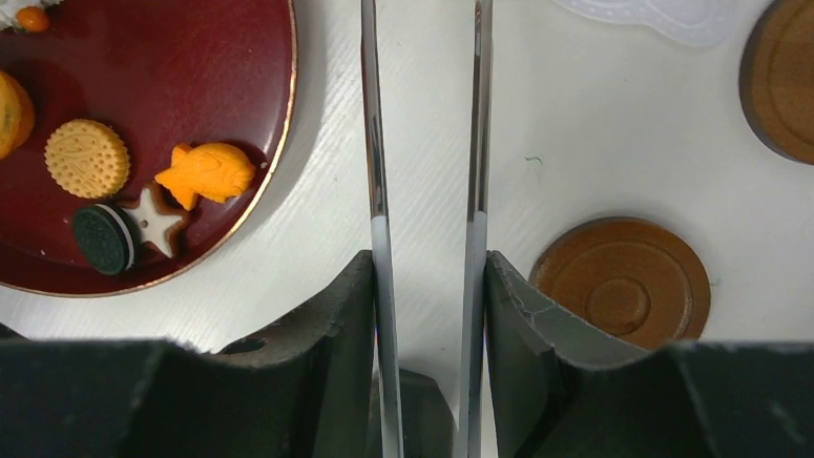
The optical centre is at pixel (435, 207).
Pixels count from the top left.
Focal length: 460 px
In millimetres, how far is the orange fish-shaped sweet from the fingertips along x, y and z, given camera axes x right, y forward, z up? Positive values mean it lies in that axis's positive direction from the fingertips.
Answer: -128, 110, 37
